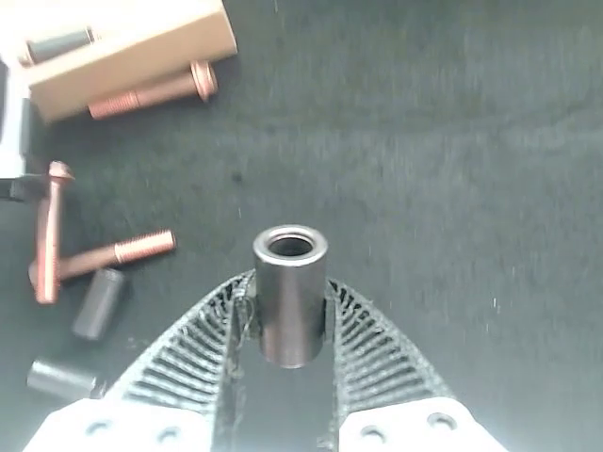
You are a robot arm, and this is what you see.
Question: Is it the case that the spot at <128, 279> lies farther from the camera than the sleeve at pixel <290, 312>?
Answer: Yes

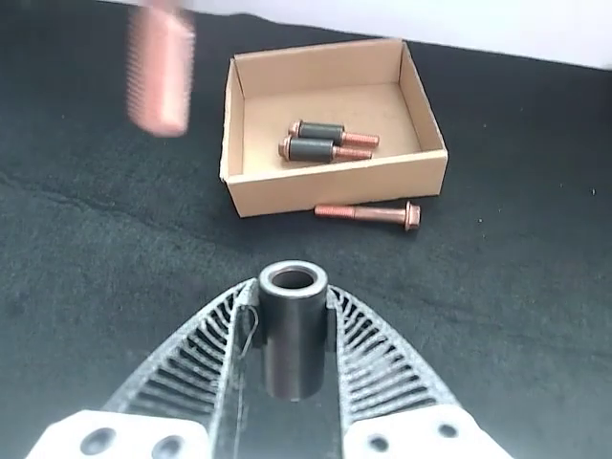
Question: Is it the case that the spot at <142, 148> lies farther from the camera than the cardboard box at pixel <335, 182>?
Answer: Yes

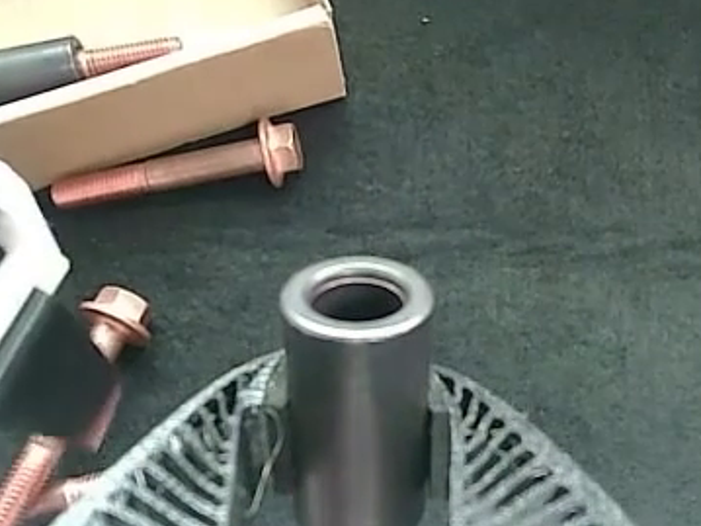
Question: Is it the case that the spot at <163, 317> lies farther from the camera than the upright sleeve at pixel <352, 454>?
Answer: Yes

